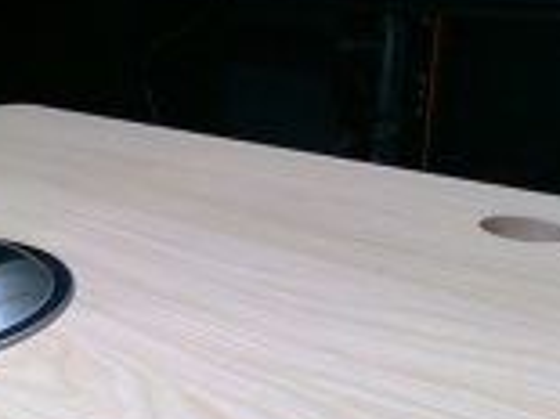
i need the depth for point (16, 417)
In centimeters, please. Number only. 24.7
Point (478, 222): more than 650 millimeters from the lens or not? no
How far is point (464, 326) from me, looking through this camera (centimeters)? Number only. 32.8
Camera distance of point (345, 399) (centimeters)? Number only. 26.9
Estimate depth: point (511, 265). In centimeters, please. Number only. 40.0
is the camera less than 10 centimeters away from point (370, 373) no
